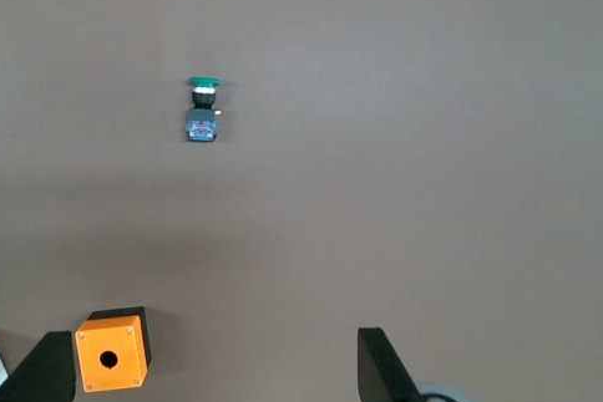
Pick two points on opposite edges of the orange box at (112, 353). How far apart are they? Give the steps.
True size ~ 9.8 cm
Endpoints: (108, 310), (117, 389)
Size in pixels = sqrt((117 - 108)**2 + (389 - 310)**2) = 80 px
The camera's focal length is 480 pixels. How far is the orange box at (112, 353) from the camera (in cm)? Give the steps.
Depth = focal length * true size / size in pixels = 480 * 9.8 / 80 = 58.8 cm
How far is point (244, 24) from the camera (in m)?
0.603
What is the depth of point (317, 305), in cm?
63.5
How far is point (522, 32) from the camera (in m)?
0.600
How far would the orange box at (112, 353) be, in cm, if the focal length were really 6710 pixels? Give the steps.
Depth = focal length * true size / size in pixels = 6710 * 9.8 / 80 = 822.0 cm
